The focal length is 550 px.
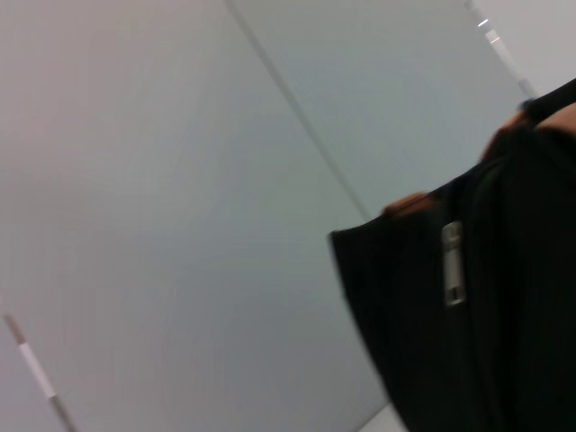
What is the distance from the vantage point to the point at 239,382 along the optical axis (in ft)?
1.789

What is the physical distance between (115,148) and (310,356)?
300 millimetres

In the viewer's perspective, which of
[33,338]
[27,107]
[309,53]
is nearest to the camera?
[33,338]

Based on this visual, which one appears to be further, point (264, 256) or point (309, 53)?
point (309, 53)

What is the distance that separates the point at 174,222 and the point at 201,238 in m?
0.033

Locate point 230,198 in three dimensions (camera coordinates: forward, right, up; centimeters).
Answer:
(60.6, -5.7, 2.2)

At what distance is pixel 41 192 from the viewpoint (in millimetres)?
532

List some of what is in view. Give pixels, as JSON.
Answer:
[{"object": "zipper", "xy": [453, 263]}]

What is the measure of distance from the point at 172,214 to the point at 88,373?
174mm

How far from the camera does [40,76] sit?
0.569 meters

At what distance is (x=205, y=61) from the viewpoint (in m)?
0.653

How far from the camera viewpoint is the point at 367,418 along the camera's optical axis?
1.920ft

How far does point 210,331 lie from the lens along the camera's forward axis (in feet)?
1.803

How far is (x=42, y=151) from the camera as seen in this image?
544mm

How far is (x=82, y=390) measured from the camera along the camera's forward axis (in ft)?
1.608

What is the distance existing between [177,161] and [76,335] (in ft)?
0.677

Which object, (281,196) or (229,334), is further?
(281,196)

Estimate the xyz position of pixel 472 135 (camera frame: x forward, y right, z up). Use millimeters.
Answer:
(786, 272, 118)
